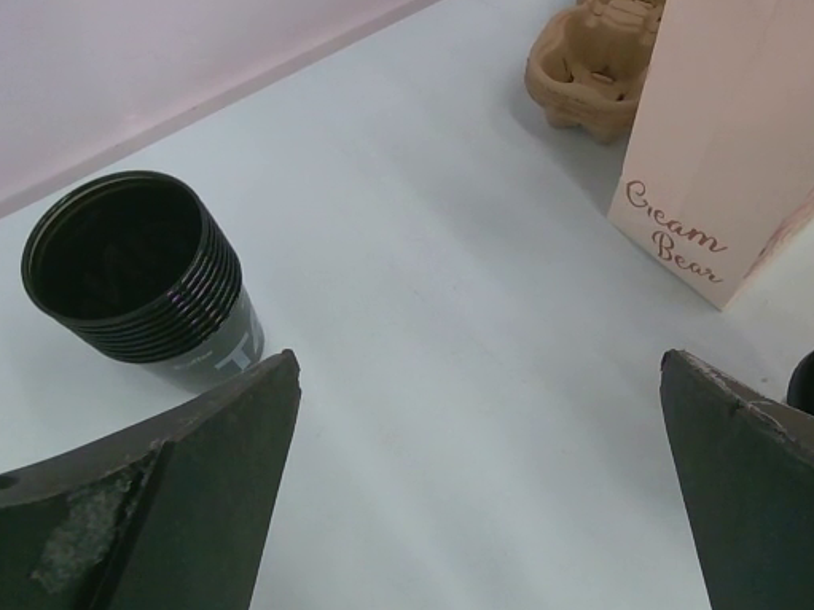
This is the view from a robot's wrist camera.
the bag at pixel (810, 24) along-axis distance ahead of gripper: 18.0 cm
the bag at pixel (810, 24) side relative to gripper (left/right): right
